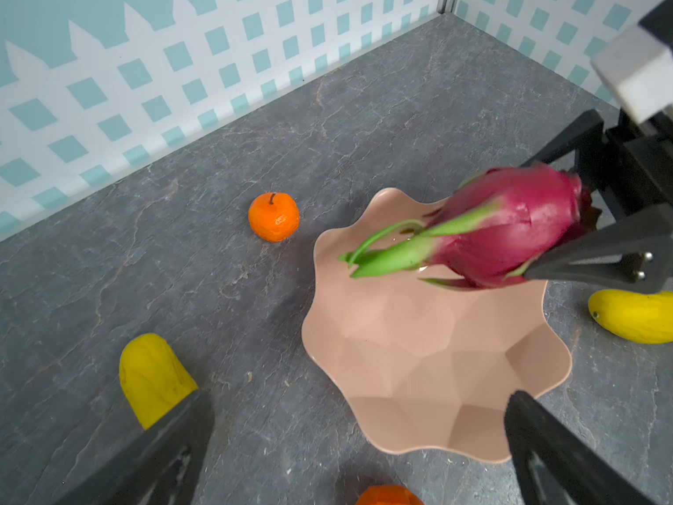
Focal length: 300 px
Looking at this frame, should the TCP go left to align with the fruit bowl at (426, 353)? No
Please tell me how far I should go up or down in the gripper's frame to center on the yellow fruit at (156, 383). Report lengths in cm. Down by 13.6 centimeters
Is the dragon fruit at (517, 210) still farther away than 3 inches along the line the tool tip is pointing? Yes
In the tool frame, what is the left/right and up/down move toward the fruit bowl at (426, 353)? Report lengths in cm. Right by 7.9 centimeters; down by 15.7 centimeters
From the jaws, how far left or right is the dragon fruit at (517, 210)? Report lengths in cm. Right by 10.7 centimeters
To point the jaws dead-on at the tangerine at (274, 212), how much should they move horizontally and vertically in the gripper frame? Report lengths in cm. Left by 9.4 centimeters; down by 4.2 centimeters
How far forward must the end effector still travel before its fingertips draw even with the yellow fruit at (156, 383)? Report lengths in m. 0.123 meters
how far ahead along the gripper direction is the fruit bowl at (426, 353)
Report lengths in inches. 6.8 inches
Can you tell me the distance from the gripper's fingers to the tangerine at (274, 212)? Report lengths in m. 0.289 meters
